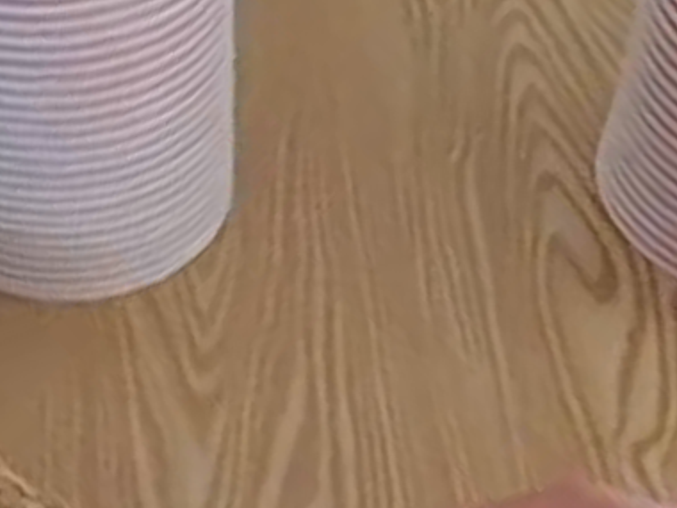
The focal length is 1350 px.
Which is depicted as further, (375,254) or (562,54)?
(562,54)

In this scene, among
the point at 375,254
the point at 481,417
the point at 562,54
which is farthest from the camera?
the point at 562,54

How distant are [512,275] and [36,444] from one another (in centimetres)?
24.2

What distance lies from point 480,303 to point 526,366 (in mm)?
40

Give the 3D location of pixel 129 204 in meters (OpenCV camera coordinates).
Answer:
(-0.093, -0.022, 0.594)

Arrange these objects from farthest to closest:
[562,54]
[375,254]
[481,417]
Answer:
[562,54], [375,254], [481,417]

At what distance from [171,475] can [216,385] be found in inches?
2.07

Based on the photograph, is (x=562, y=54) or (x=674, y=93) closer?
(x=674, y=93)

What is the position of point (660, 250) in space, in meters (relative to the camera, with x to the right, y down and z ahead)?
(0.150, -0.002, 0.659)

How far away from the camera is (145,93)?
0.56 meters

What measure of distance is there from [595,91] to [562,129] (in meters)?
0.04

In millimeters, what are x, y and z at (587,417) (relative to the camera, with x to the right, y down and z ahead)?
(108, 72, 614)

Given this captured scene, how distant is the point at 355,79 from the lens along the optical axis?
75.4cm

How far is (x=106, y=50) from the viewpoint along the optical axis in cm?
54.5

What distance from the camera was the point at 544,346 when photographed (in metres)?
0.64

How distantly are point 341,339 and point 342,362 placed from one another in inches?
0.53

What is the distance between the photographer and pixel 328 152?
711 millimetres

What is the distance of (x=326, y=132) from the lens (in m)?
0.72

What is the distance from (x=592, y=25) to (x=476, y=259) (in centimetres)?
20.0

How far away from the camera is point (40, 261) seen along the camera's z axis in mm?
610

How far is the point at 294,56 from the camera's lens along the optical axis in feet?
2.46

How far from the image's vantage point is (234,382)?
610mm
